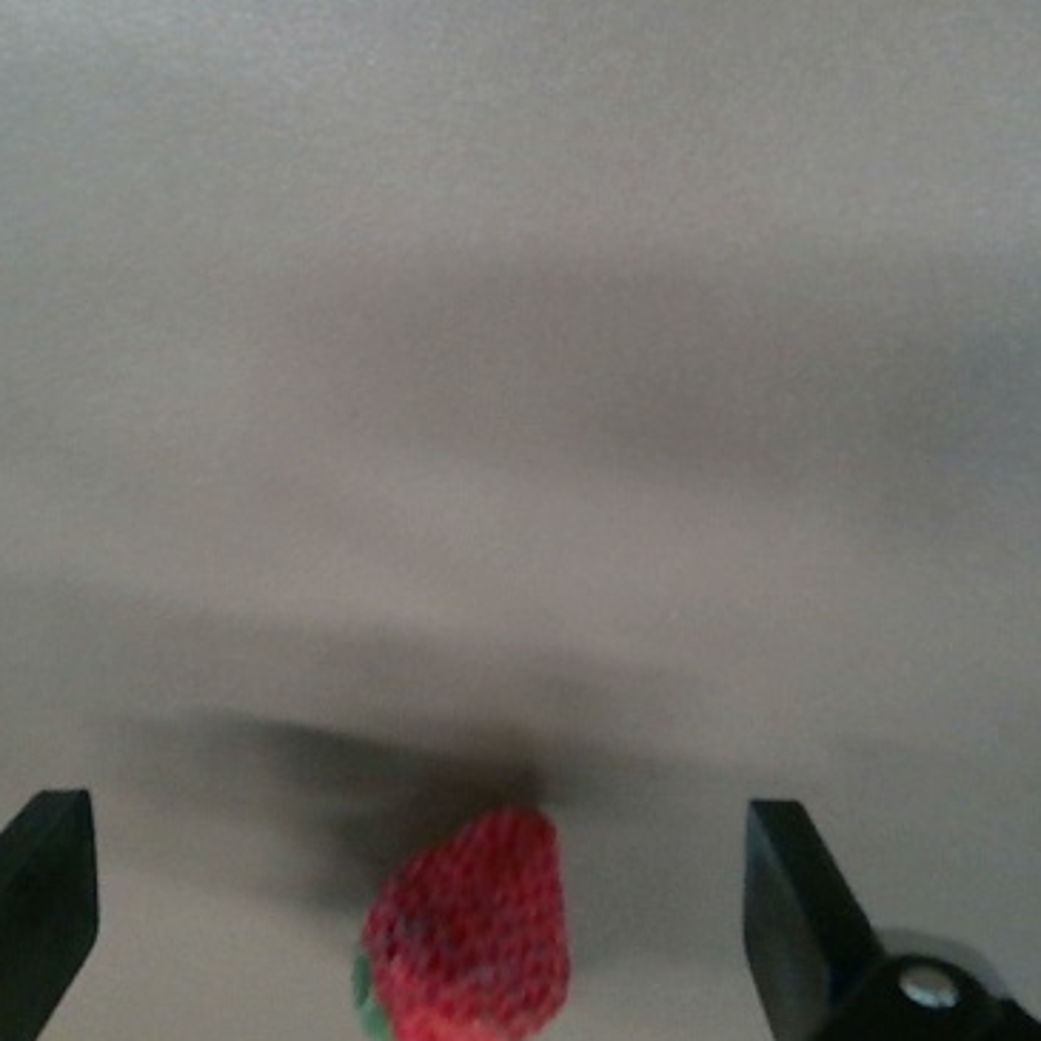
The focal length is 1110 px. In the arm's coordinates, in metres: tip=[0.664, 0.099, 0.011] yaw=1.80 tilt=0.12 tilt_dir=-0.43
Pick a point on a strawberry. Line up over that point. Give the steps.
Strawberry: at (472, 979)
Where the gripper would land: (439, 780)
Error right in the image ≈ 0.007 m
Error up in the image ≈ -0.016 m
Image right, in the arm's axes = (cos(yaw), sin(yaw)) = (cos(1.80), sin(1.80)) = (-0.227, 0.974)
Image up, in the arm's axes = (-sin(yaw), cos(yaw)) = (-0.974, -0.227)
Move = error right × image right + error up × image up = 0.007 × (-0.227, 0.974) + (-0.016) × (-0.974, -0.227) = (0.014, 0.010) m
Goal = tip + move = (0.664, 0.099) + (0.014, 0.010) = (0.678, 0.109) m
Length of the move = √(0.014² + 0.010²) = 0.017 m
Already lined up (within 0.02 m)? 0.017 < 0.02, so yes
